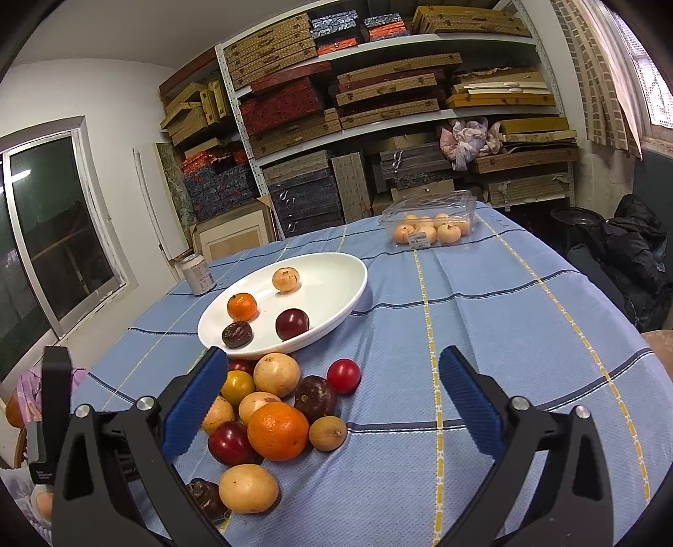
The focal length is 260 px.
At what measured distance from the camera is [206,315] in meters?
0.37

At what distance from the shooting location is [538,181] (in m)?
0.98

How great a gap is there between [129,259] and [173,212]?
18.82 inches

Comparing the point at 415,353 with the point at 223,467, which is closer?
the point at 223,467

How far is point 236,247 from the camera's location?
1.50 meters

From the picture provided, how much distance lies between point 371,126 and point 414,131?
268 millimetres

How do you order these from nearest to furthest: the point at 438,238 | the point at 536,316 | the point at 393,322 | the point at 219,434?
1. the point at 219,434
2. the point at 536,316
3. the point at 393,322
4. the point at 438,238

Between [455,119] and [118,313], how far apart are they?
2.12 m

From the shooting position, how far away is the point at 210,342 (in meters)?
0.30

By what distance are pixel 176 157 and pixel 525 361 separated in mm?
2067

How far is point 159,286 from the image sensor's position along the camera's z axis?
135.8cm

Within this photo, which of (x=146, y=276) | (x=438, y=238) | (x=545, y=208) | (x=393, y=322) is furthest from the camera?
(x=146, y=276)

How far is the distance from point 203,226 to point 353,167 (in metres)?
1.04

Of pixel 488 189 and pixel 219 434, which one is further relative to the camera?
pixel 488 189

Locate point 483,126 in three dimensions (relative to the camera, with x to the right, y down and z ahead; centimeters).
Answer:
(79.5, -79.0, 101.3)

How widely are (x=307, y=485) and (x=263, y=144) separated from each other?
4.949 ft

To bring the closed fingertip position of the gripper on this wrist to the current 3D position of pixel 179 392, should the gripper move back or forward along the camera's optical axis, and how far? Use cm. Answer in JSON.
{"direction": "back", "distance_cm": 5.8}

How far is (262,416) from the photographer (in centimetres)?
16.1

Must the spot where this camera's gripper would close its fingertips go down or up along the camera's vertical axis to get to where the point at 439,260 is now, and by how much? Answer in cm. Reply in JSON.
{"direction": "up", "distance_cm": 6.2}

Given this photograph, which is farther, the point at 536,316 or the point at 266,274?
the point at 266,274

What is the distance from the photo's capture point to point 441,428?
0.16 m

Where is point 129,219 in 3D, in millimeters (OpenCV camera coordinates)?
(-1223, -347, 1173)

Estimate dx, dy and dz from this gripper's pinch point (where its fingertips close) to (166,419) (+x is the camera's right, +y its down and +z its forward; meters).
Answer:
(-0.053, 0.008, -0.070)

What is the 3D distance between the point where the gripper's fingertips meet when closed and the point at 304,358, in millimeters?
160

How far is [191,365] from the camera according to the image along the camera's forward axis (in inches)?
12.36

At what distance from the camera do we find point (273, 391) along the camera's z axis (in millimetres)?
218

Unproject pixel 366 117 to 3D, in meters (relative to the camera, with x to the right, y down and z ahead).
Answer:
(0.178, -0.823, 1.142)
